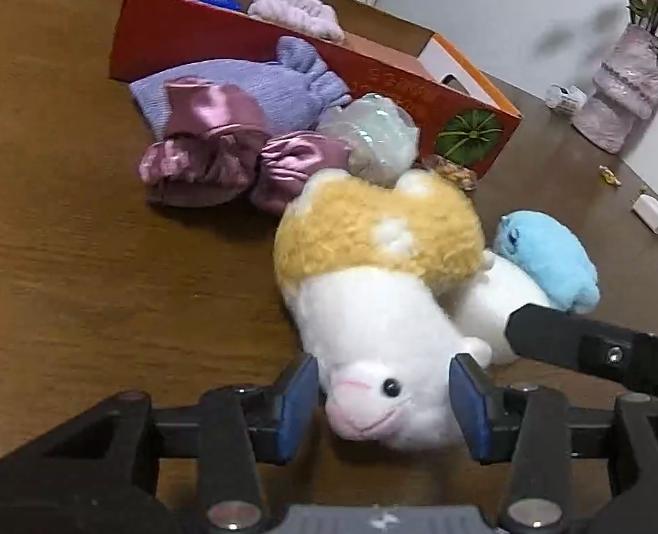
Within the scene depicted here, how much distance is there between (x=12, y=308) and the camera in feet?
0.556

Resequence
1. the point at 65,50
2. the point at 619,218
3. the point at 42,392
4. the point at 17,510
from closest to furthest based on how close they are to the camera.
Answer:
1. the point at 17,510
2. the point at 42,392
3. the point at 65,50
4. the point at 619,218

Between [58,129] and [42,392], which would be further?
[58,129]

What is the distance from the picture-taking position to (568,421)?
9.4 centimetres

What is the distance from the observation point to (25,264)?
186 millimetres

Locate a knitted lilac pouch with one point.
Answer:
[250, 84]

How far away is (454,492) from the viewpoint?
19.0cm

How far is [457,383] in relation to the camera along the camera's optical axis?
0.141 metres

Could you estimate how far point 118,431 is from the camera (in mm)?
89

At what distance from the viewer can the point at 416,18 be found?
1.695 metres

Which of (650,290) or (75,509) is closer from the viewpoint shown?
(75,509)

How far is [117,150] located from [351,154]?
133 millimetres

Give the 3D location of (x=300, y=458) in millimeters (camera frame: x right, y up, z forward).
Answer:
(-11, -70, 179)

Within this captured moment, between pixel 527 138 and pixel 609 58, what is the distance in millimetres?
352

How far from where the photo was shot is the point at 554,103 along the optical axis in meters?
0.895

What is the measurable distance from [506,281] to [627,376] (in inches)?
5.08

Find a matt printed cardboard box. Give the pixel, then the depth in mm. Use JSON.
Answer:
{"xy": [228, 34], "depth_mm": 308}

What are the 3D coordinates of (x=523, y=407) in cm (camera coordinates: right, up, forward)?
(4.2, -3.2, 10.5)

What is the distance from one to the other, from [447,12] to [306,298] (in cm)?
162.1

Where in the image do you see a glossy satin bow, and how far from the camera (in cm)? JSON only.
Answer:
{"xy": [222, 154], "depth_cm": 23.0}
